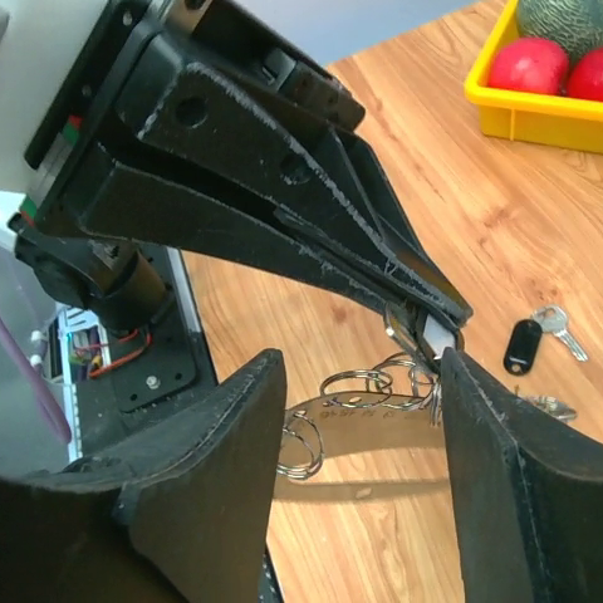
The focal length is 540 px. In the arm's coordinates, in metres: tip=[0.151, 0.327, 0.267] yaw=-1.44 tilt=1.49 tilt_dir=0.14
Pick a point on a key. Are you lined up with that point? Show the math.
Key: pixel (550, 317)
Where the gripper would land if lowered straight down: (421, 545)
Error right in the picture ~ 0.113 m
Error up in the picture ~ 0.162 m
Picture right, in the arm's axes = (cos(yaw), sin(yaw)) = (cos(-1.44), sin(-1.44)) = (0.130, -0.991)
Picture up, in the arm's axes = (-sin(yaw), cos(yaw)) = (0.991, 0.130)
Move = error right * picture right + error up * picture up = 0.113 * (0.130, -0.991) + 0.162 * (0.991, 0.130) = (0.175, -0.091) m
Goal = tip + move = (0.151, 0.327) + (0.175, -0.091) = (0.326, 0.236) m
Length of the move = sqrt(0.175**2 + (-0.091)**2) = 0.197 m
Lined up (within 0.02 m)? 0.197 >= 0.02, so no
